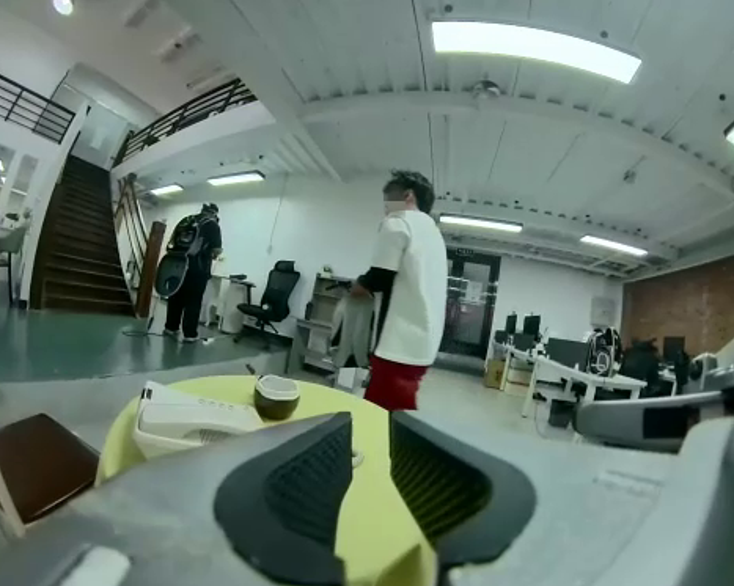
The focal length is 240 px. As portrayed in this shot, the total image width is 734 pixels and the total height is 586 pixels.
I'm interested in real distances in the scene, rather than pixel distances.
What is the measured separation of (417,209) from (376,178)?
2.23 m

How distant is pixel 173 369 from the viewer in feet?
4.61

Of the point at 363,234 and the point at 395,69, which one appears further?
the point at 363,234

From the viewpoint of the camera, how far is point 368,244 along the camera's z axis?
2.94 metres

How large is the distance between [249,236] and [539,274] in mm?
5486

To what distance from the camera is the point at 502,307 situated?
4.43 m

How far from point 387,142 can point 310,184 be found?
1396 millimetres

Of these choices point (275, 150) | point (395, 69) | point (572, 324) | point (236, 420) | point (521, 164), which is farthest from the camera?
point (572, 324)

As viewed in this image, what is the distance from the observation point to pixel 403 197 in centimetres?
108.9

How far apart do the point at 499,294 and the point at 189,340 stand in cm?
511.3

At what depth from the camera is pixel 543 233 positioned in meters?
3.56

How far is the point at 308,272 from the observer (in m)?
3.08

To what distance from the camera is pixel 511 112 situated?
55.38 inches

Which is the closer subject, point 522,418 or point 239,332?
point 522,418

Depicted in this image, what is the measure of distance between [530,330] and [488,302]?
1739 mm

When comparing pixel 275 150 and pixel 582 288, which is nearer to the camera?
pixel 275 150

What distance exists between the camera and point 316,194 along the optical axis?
10.596 ft

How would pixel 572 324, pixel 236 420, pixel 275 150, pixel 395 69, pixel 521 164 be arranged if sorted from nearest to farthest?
1. pixel 236 420
2. pixel 395 69
3. pixel 521 164
4. pixel 275 150
5. pixel 572 324

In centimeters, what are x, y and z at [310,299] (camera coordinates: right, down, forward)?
(-73.0, 8.3, 301.4)

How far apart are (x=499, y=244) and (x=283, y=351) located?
417.8 cm

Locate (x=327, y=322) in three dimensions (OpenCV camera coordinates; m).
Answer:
(-0.464, 0.356, 2.775)

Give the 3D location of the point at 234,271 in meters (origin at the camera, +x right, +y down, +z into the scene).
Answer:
(-2.059, -0.341, 3.409)

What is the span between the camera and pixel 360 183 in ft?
10.07
